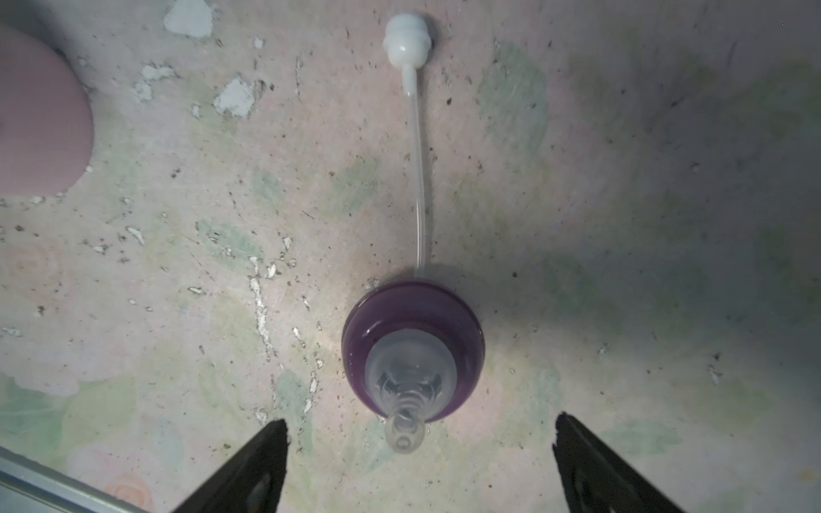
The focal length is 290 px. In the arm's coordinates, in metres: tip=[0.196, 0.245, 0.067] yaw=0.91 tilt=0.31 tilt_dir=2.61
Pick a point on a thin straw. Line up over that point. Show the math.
Thin straw: pixel (419, 177)
Where the gripper would land: (418, 393)
Offset right in the image ≈ -0.001 m
Offset up in the image ≈ 0.083 m
Image right, in the arm's axes = (cos(yaw), sin(yaw)) = (cos(0.91), sin(0.91)) = (0.614, 0.790)
Image up, in the arm's axes = (-sin(yaw), cos(yaw)) = (-0.790, 0.614)
Move = offset right · image right + offset up · image up = -0.001 · (0.614, 0.790) + 0.083 · (-0.790, 0.614) = (-0.066, 0.050) m
New position = tip + move = (0.196, 0.245) + (-0.066, 0.050) = (0.130, 0.295) m
Length of the move = √((-0.066)² + 0.050²) = 0.083 m
Already lined up (within 0.02 m)? 0.083 ≥ 0.02, so no
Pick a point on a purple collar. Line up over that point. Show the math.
Purple collar: pixel (412, 316)
Where the gripper would land: (418, 393)
Offset right in the image ≈ -0.002 m
Offset up in the image ≈ 0.027 m
Image right, in the arm's axes = (cos(yaw), sin(yaw)) = (cos(0.91), sin(0.91)) = (0.614, 0.790)
Image up, in the arm's axes = (-sin(yaw), cos(yaw)) = (-0.790, 0.614)
Move = offset right · image right + offset up · image up = -0.002 · (0.614, 0.790) + 0.027 · (-0.790, 0.614) = (-0.023, 0.015) m
New position = tip + move = (0.196, 0.245) + (-0.023, 0.015) = (0.173, 0.260) m
Length of the move = √((-0.023)² + 0.015²) = 0.027 m
Already lined up (within 0.02 m)? 0.027 ≥ 0.02, so no
